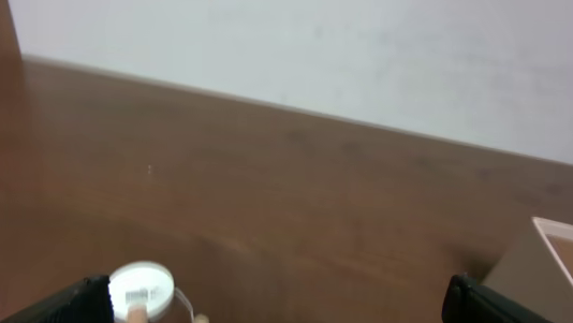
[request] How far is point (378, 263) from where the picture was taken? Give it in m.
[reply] Approximately 0.337 metres.
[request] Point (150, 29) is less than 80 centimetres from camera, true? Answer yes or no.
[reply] yes
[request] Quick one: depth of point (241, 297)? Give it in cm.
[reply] The depth is 27.8 centimetres.
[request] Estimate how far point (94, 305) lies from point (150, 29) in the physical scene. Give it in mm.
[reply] It comes to 578 millimetres.
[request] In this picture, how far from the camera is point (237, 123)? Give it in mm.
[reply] It's roughly 536 millimetres from the lens.
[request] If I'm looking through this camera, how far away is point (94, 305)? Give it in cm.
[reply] Estimated at 8.6 centimetres.
